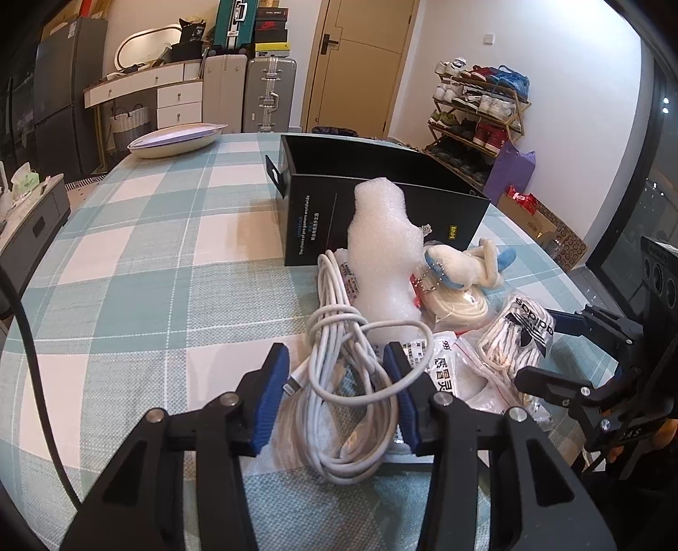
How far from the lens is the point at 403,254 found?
5.06 inches

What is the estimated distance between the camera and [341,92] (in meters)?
2.00

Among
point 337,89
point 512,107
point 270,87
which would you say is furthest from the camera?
point 337,89

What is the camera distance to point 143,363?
0.382 ft

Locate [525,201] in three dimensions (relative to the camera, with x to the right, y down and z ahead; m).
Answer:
(0.949, -0.405, 1.023)

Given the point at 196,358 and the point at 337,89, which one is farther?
the point at 337,89

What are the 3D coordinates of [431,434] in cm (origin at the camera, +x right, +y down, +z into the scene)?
(2.8, 4.6, 6.5)

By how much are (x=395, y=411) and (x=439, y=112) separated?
2.06 metres

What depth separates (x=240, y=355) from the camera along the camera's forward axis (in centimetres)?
13.7

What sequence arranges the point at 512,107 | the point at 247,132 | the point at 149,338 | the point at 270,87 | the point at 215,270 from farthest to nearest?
the point at 247,132, the point at 270,87, the point at 512,107, the point at 215,270, the point at 149,338

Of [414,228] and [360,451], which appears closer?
[360,451]

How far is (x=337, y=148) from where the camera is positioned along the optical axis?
0.25 meters

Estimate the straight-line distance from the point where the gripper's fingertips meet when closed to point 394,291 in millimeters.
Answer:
42

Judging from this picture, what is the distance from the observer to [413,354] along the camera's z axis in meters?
0.13

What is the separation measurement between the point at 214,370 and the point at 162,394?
3.5 centimetres

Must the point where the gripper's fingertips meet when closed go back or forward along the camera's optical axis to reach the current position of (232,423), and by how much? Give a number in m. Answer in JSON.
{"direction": "back", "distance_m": 0.063}

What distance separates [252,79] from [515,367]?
2.01m

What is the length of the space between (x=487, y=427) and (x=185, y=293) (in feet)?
0.61

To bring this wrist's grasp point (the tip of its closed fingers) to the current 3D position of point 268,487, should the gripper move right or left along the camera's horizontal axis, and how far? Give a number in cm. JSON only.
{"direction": "left", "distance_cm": 3.2}

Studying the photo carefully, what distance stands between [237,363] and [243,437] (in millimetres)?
76

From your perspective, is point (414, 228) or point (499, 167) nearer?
point (414, 228)

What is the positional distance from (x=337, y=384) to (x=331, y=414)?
2.0cm

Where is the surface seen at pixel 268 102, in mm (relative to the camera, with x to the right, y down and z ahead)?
(-489, -1272, 1479)

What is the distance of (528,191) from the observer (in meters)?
1.21

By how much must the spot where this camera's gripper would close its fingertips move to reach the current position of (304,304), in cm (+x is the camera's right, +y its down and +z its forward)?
(-2.2, -2.0, 4.4)

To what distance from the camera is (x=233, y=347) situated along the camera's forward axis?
140 mm

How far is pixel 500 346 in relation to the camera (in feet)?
0.46
